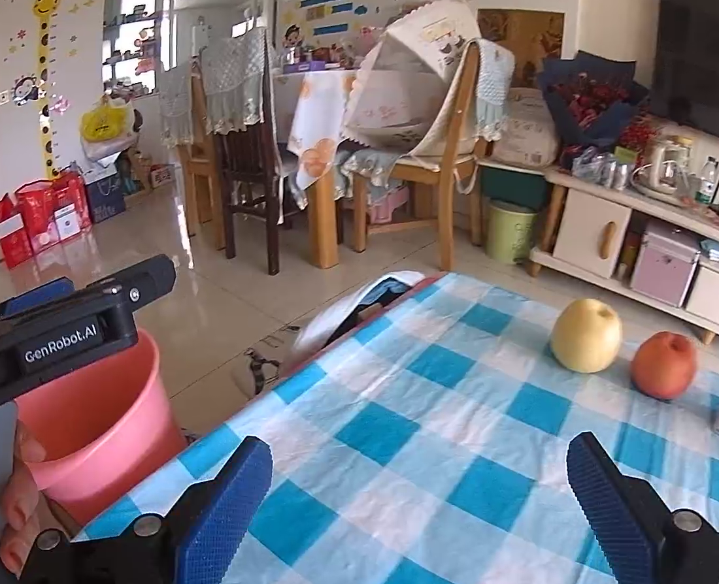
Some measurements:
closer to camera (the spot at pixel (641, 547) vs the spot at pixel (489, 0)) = The spot at pixel (641, 547)
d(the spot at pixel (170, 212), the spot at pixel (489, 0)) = 8 ft
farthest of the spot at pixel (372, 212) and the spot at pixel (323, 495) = The spot at pixel (372, 212)
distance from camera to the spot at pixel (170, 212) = 8 ft
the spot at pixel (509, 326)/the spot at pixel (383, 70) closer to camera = The spot at pixel (509, 326)
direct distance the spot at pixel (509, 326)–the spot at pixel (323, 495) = 1 ft
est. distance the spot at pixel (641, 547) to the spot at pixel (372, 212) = 6 ft
